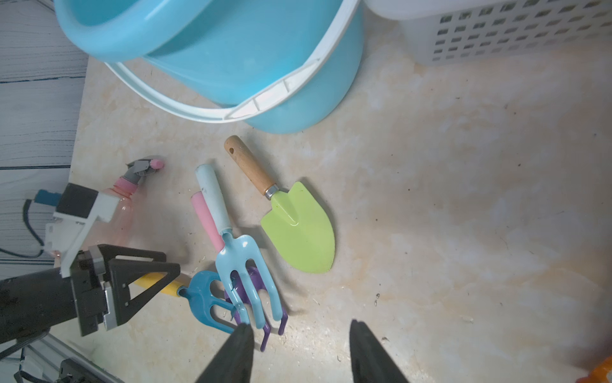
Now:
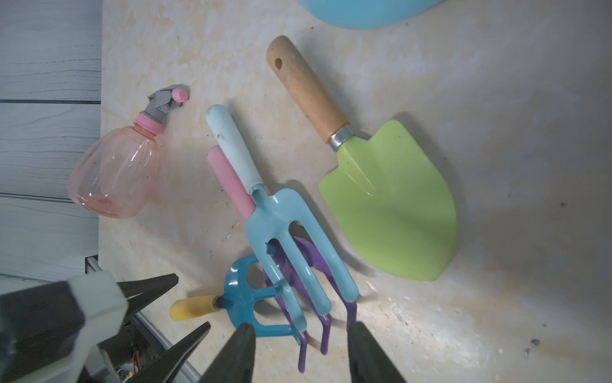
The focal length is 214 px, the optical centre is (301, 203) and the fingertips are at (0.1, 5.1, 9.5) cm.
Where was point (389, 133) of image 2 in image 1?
[296, 188]
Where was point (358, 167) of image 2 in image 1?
[283, 209]
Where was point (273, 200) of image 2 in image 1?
[237, 242]
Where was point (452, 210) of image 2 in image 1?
[331, 230]
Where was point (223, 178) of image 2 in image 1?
[202, 218]
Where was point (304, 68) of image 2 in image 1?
[247, 153]
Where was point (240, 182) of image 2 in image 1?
[214, 224]
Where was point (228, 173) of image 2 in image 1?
[206, 215]
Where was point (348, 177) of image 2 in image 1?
[278, 215]
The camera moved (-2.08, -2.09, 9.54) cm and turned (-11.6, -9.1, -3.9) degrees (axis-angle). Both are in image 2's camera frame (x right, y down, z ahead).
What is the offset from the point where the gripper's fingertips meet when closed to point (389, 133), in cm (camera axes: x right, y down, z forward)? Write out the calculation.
In image 1: (296, 188)
Lens distortion: small
Corrected for the turn = (296, 188) rotated by (11.6, 9.1, 3.9) degrees = (333, 144)
Disparity in x = 333 - 389 = -56 px
Pixels from centre = 333 - 301 = 32 px
Depth = (focal length × move right - pixels from centre × move ahead) / disparity = (214 × (-2.08) - 32 × 9.54) / (-56) = (-445.12 - 305.28) / (-56) = -750.4 / (-56) = 13.4 cm
Right of the camera ≈ 5.5 cm
Down from the camera ≈ -4.1 cm
From the fingertips = (right, down, depth) - fingertips = (5.5, -4.1, 13.4) - (0.1, 5.1, 9.5) = (5.4, -9.2, 3.9) cm
Between the fingers? no
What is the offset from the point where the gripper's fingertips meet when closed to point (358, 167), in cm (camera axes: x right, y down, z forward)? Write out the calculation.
In image 1: (283, 209)
Lens distortion: small
Corrected for the turn = (283, 209) rotated by (11.6, 9.1, 3.9) degrees = (318, 165)
Disparity in x = 318 - 358 = -40 px
Pixels from centre = 318 - 301 = 17 px
Depth = (focal length × move right - pixels from centre × move ahead) / disparity = (214 × (-2.08) - 17 × 9.54) / (-40) = (-445.12 - 162.18) / (-40) = -607.3 / (-40) = 15.2 cm
Right of the camera ≈ 4.0 cm
Down from the camera ≈ -2.4 cm
From the fingertips = (right, down, depth) - fingertips = (4.0, -2.4, 15.2) - (0.1, 5.1, 9.5) = (3.9, -7.5, 5.7) cm
Between the fingers? no
